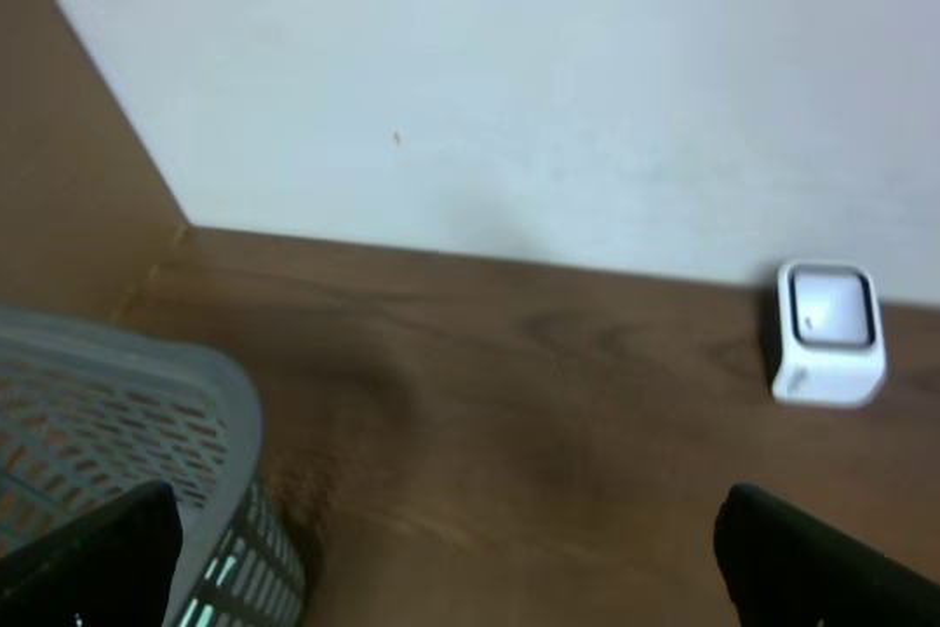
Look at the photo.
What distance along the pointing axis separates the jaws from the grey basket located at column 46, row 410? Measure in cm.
27.7 cm

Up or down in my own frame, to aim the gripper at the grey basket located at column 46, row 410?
down

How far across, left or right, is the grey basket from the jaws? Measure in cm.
left 30.0 cm

